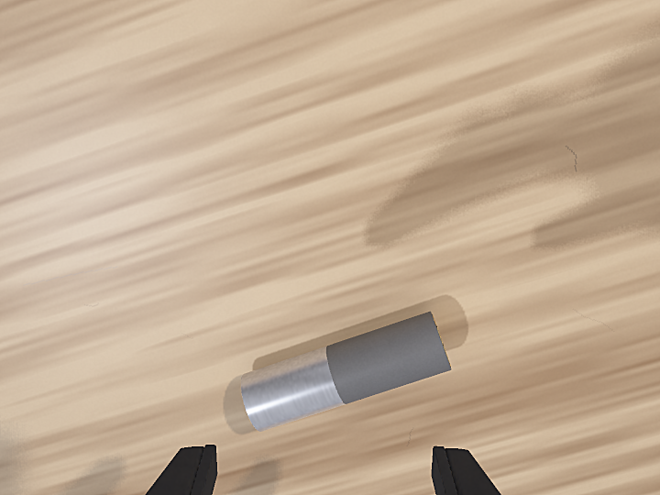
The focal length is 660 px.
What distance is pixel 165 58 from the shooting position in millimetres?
206

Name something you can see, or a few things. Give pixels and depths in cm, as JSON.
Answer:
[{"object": "battery", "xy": [344, 372], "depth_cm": 21.8}]

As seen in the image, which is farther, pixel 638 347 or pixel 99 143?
pixel 638 347

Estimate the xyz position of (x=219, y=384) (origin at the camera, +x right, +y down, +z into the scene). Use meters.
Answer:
(-0.041, 0.050, 0.242)

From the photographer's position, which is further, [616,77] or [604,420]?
[604,420]

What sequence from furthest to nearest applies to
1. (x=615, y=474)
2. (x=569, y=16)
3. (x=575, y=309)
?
(x=615, y=474) > (x=575, y=309) > (x=569, y=16)

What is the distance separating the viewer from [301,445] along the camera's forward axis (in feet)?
0.819

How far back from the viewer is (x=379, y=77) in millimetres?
208

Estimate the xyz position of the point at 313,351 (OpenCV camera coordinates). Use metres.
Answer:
(-0.006, 0.036, 0.227)

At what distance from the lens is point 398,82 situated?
208 millimetres

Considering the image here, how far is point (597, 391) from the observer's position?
0.793 ft

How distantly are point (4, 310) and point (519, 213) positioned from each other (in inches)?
7.20

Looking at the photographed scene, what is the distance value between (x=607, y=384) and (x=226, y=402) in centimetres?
14.0

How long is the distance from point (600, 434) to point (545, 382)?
3.1 centimetres

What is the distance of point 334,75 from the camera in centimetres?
20.8

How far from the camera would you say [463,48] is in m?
0.205

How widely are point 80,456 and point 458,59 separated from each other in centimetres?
20.0

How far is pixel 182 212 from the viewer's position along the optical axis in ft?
0.728
